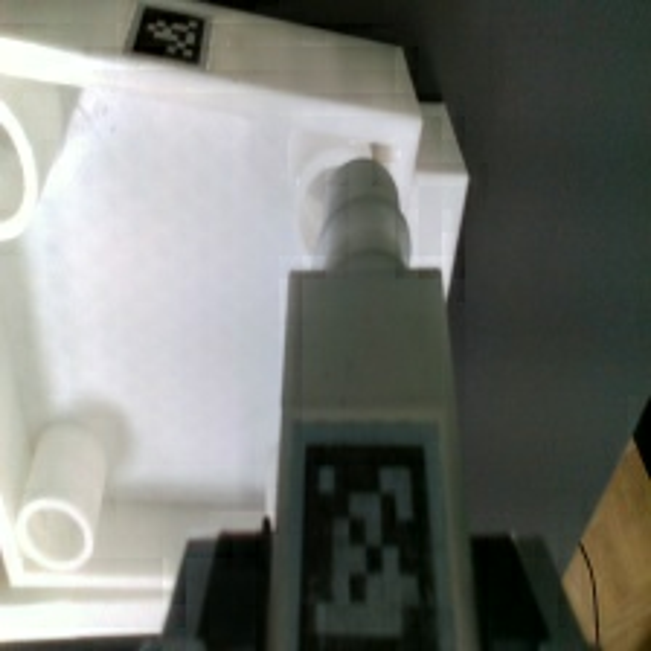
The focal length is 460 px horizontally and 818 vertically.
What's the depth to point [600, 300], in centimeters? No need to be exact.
Somewhere near 23 cm.
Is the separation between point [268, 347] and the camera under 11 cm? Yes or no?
No
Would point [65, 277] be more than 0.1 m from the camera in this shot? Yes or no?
Yes
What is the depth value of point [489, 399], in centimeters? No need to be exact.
Around 25 cm.
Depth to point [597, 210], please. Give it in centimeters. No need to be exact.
Approximately 21 cm.
